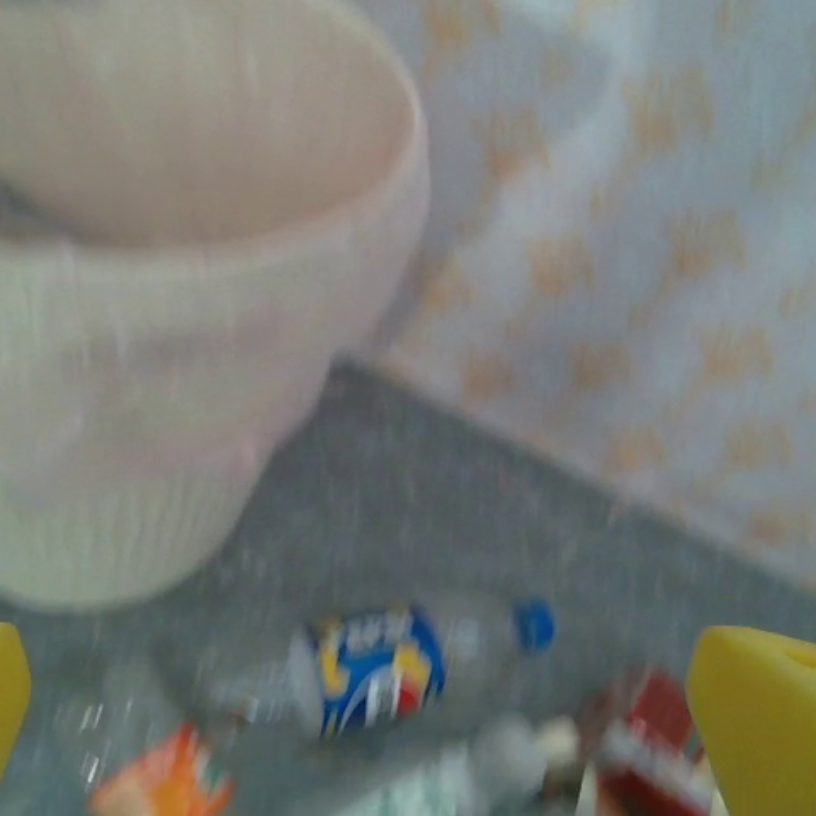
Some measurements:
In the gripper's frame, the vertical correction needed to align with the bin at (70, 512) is 9.2 cm down.
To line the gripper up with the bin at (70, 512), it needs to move 12.3 cm left.
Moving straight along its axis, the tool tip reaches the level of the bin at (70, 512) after 16.7 cm.
